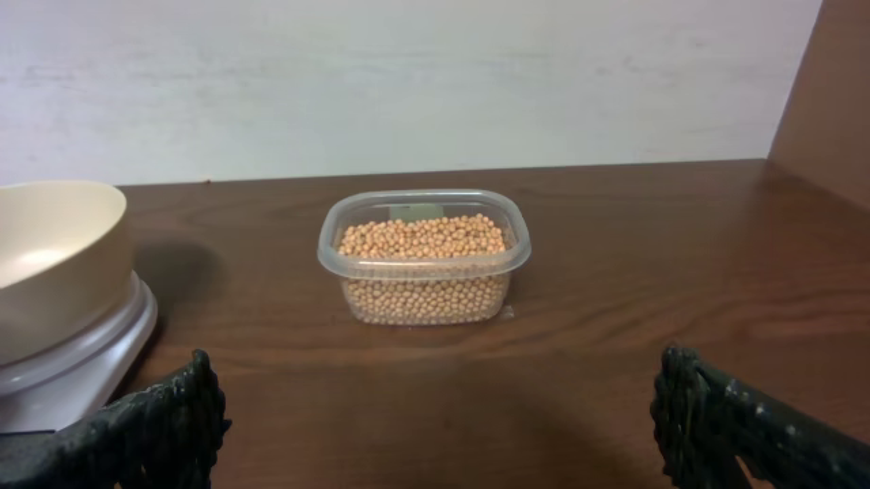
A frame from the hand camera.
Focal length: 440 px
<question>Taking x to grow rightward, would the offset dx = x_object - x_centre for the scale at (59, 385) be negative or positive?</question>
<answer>negative</answer>
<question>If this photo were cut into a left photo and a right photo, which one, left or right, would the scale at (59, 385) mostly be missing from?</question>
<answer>right</answer>
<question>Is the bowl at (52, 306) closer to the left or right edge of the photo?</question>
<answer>left</answer>
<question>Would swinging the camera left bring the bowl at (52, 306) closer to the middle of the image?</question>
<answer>yes</answer>
